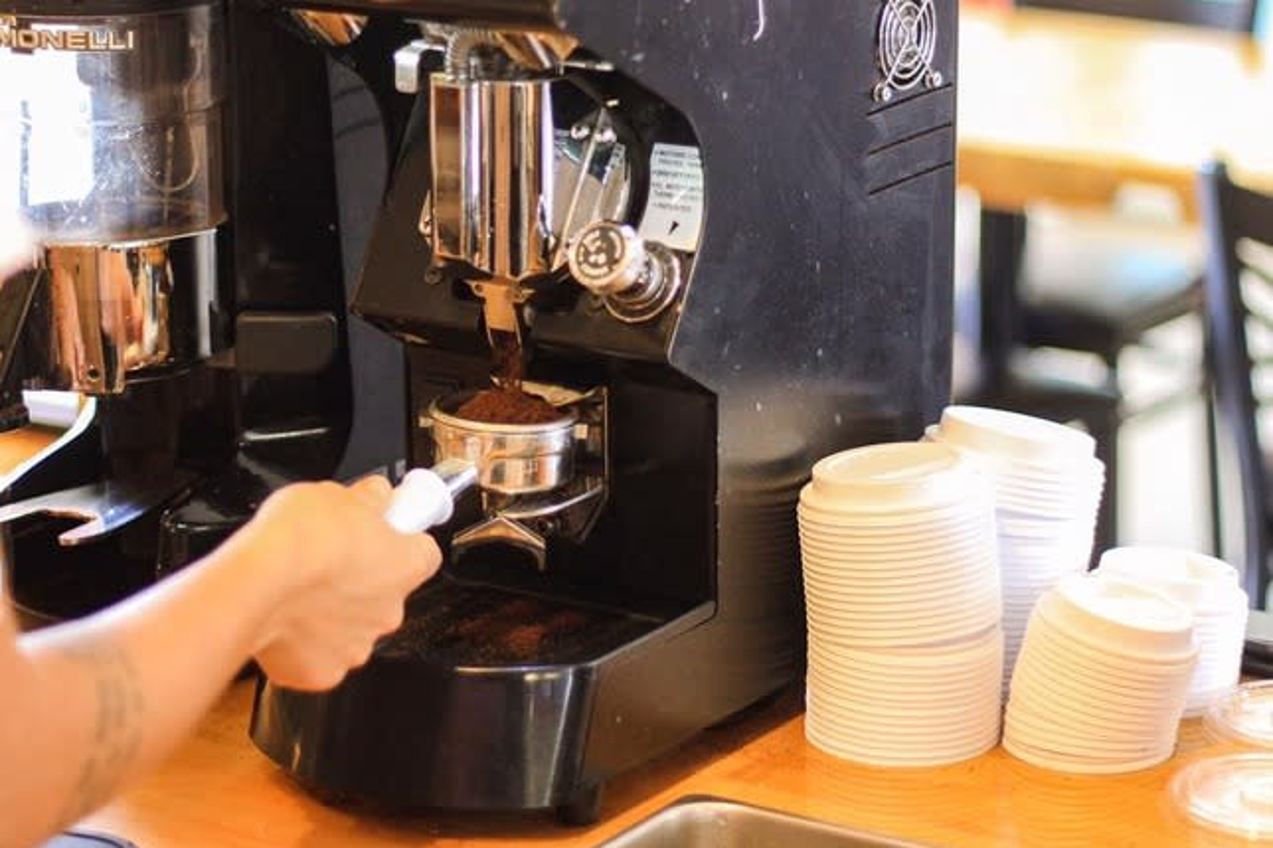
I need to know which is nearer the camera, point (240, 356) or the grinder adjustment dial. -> The grinder adjustment dial
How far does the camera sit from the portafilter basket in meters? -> 1.73 metres
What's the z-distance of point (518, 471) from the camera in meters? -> 1.74 metres
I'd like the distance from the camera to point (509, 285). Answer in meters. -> 1.74 metres
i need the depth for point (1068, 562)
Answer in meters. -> 1.80 metres
